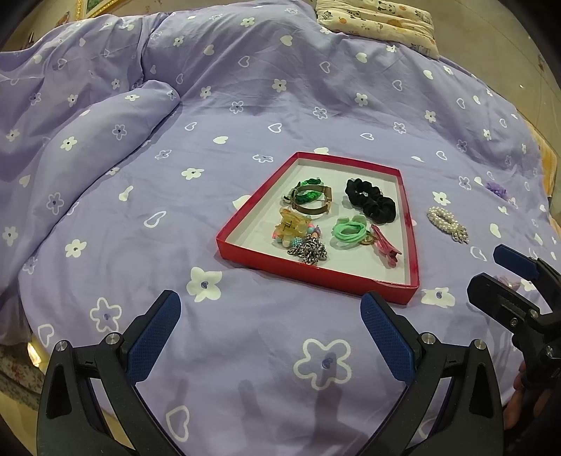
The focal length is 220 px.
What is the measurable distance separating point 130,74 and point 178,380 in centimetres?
91.7

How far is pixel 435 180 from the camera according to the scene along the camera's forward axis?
0.36 metres

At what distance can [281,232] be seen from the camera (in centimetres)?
24.6

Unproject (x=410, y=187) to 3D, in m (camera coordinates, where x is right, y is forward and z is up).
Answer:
(0.270, 0.351, 0.084)

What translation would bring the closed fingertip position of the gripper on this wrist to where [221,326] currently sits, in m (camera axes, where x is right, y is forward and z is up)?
(-0.042, 0.042, -0.049)

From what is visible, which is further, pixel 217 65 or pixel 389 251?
pixel 217 65

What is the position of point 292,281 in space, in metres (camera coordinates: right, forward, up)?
(0.021, 0.202, -0.049)

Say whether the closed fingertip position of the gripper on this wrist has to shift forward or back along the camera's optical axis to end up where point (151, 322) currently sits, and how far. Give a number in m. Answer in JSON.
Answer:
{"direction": "back", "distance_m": 0.055}

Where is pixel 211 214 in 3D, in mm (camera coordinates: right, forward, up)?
(-82, 293, 22)

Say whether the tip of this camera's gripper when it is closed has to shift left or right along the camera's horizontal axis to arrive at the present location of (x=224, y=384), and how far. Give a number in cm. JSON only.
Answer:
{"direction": "left", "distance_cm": 3.4}

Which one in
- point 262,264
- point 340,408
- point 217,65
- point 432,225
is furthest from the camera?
point 217,65

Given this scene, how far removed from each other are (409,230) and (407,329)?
7.67 inches

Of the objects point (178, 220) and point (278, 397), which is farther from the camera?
point (178, 220)

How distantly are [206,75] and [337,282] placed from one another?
27.10 inches

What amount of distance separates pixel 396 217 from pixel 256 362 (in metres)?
0.27

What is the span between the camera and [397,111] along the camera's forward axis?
0.50 meters

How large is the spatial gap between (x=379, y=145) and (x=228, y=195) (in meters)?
0.39

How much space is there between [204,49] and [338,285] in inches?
28.89

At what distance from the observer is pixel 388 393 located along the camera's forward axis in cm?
10.7

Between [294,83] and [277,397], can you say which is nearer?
[277,397]

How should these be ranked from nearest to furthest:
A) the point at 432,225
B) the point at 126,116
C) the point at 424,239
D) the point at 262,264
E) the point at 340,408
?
the point at 340,408
the point at 262,264
the point at 424,239
the point at 432,225
the point at 126,116

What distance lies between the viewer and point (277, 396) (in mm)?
119

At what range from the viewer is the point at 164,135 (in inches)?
20.71

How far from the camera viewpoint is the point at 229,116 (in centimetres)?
54.5

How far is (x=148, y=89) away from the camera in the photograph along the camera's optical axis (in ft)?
1.65

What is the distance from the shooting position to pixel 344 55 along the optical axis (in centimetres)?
45.5

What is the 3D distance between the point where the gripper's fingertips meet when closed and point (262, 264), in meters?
0.08
